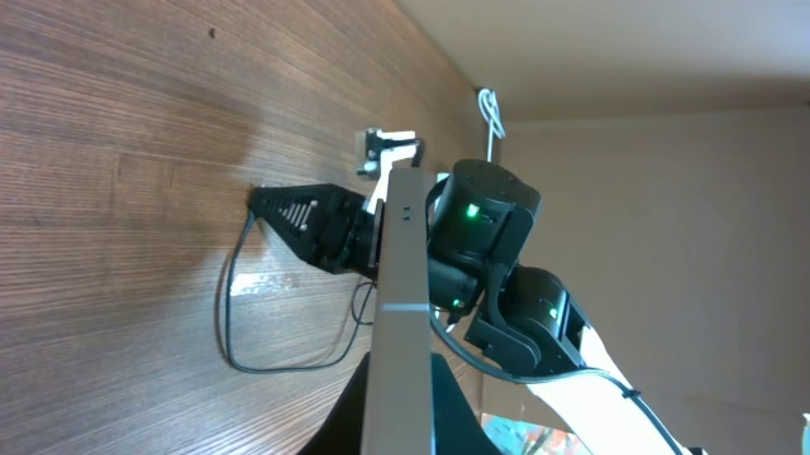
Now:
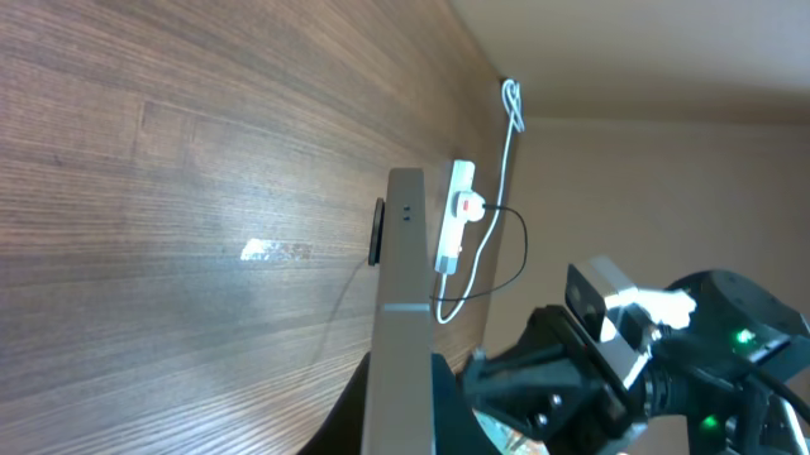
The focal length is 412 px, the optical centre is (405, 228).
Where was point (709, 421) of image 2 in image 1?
moved
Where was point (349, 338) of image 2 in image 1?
[348, 361]
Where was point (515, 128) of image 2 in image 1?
[496, 135]
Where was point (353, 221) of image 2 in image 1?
hidden
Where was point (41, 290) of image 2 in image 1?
[28, 349]
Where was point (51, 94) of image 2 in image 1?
[25, 157]
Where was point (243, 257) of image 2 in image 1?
[232, 293]
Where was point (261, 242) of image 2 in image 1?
[248, 276]
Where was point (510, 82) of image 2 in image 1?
[486, 91]
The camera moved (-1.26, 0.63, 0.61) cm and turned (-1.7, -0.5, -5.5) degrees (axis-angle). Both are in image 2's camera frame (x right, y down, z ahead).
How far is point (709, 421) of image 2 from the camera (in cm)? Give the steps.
Same point in image 1: it moved, so can't triangulate
Estimated depth ≈ 29.0 cm
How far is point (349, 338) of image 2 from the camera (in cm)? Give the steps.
Same point in image 1: (348, 361)
Lens distortion: small
Corrected for the turn = (348, 361) rotated by (1.7, 0.5, 5.5) degrees = (340, 342)
Shift in x = 340 - 349 = -9 px, too small to triangulate
Estimated depth ≈ 52.1 cm
